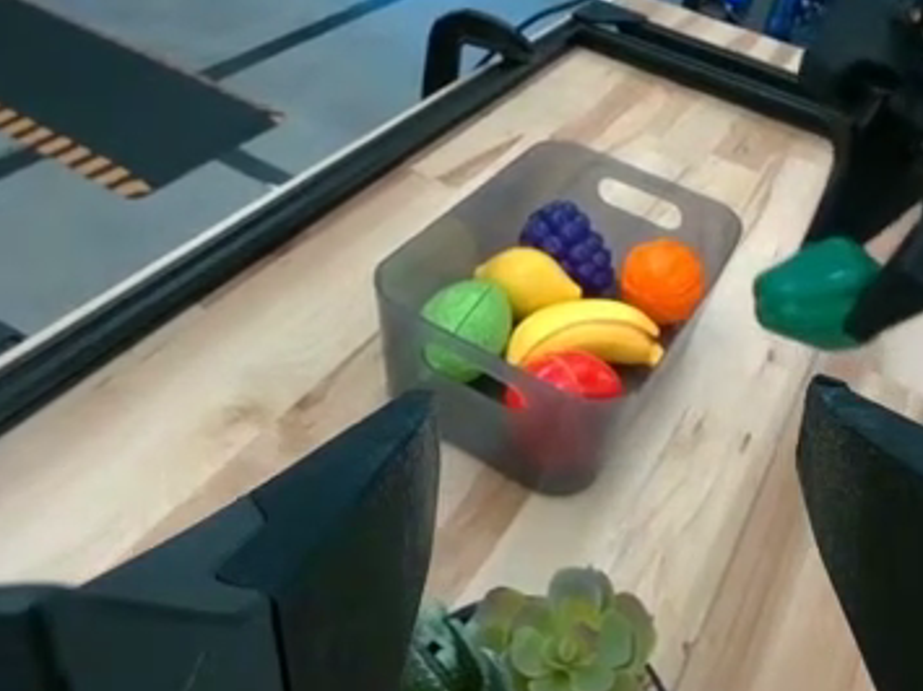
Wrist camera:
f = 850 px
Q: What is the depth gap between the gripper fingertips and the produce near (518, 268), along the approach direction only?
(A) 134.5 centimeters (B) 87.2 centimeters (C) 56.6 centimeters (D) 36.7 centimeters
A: D
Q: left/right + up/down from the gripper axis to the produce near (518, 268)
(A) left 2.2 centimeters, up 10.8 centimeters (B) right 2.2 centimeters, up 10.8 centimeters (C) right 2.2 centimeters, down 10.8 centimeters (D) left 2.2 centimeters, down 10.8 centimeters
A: D
